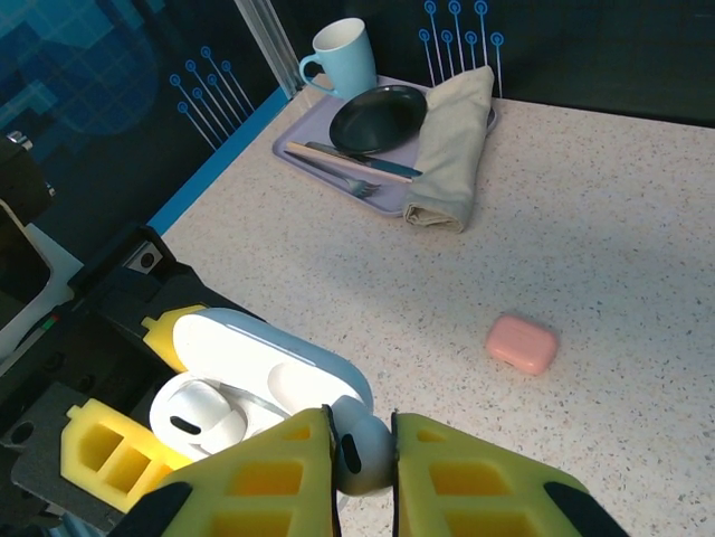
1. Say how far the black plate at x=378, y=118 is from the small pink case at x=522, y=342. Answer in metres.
Around 0.417 metres
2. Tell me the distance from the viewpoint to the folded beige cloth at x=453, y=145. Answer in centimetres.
Around 55.1 centimetres
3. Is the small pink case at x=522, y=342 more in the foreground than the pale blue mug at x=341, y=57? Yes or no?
Yes
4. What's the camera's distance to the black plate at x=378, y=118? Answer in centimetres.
Around 66.1 centimetres
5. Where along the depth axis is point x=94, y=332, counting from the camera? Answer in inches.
Around 5.6 inches
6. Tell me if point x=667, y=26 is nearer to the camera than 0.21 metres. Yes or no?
No
